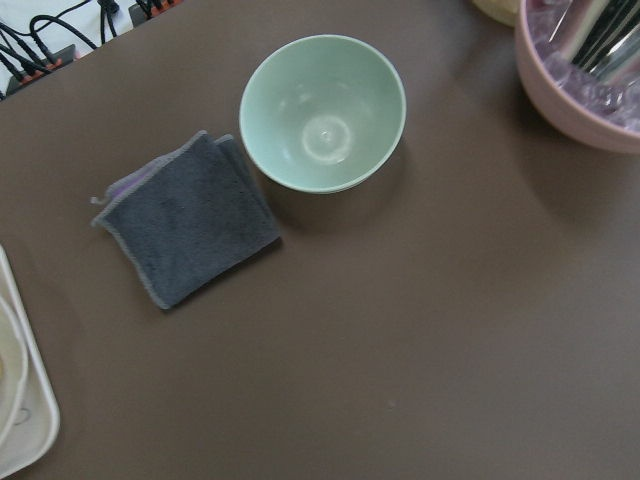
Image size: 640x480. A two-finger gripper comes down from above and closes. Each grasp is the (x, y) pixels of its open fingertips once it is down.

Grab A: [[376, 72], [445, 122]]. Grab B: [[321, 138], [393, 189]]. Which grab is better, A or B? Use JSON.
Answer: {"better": "B", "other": "finger_hits_object"}

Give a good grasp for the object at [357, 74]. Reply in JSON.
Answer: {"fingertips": [[239, 150], [312, 128]]}

